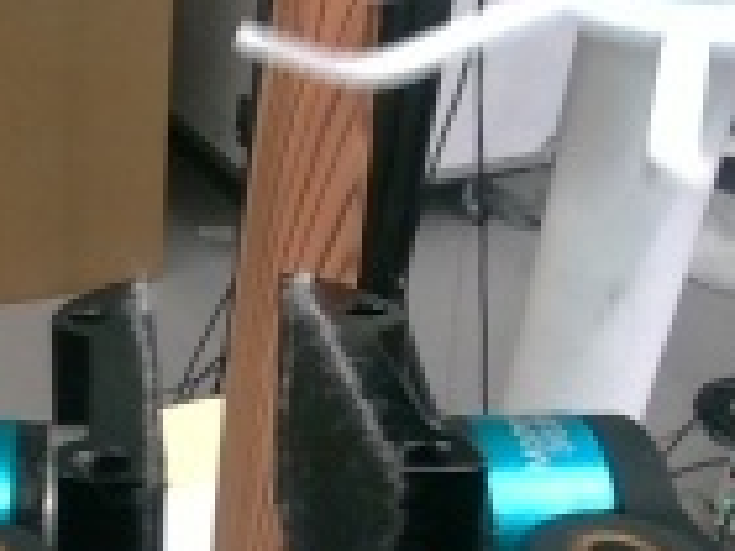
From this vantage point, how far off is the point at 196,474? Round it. 0.7 m, roughly.
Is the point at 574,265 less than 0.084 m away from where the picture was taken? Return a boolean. False
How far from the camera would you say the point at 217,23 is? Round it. About 2.3 m from the camera.
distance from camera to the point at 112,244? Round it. Estimated at 2.1 m.
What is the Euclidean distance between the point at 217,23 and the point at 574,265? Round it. Straight line: 2.2 m.
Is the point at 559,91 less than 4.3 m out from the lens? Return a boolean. True
